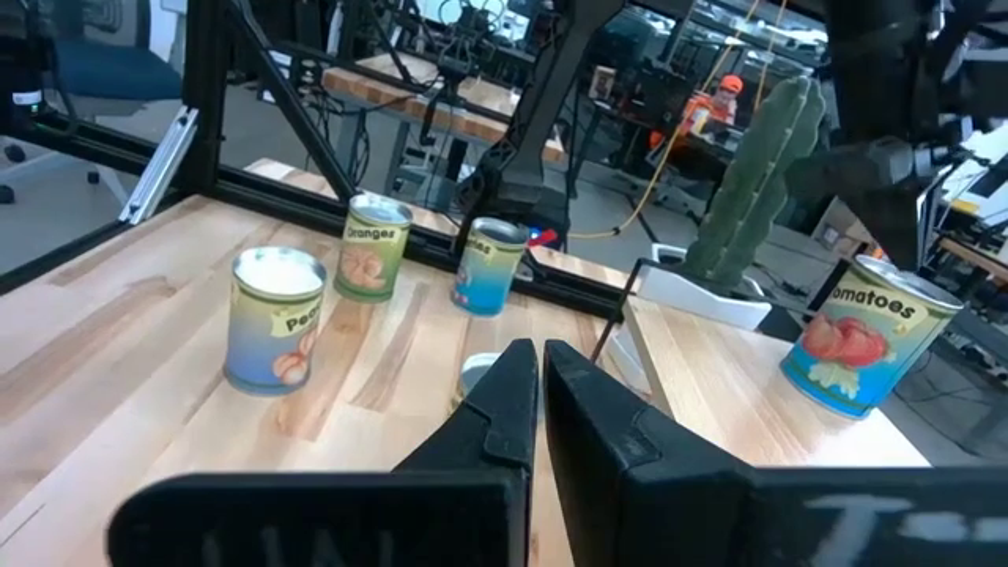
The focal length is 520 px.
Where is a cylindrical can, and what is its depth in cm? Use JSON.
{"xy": [887, 312], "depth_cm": 34.0}
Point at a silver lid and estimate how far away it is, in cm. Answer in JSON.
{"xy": [907, 282], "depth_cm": 34.8}
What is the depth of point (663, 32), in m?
4.119
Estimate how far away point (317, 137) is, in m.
0.617
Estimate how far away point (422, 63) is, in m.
2.030
